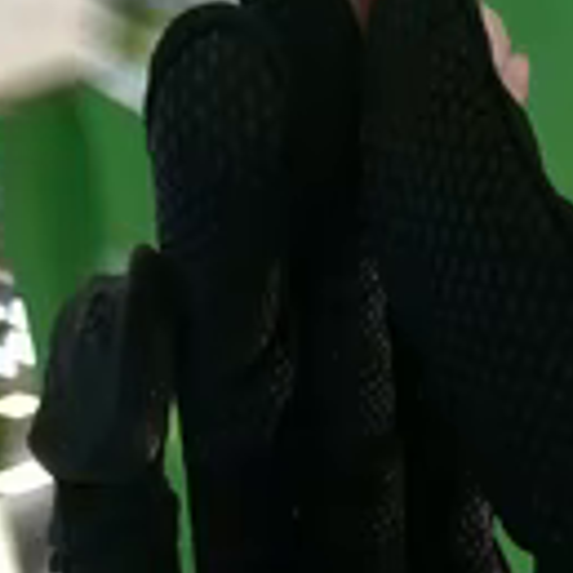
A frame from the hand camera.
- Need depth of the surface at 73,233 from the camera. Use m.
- 1.328m.
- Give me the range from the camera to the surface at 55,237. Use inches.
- 50.9in.
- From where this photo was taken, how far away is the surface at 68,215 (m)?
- 1.318m.
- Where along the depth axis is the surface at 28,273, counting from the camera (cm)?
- 124.7cm.
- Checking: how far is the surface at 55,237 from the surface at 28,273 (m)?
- 0.083m.
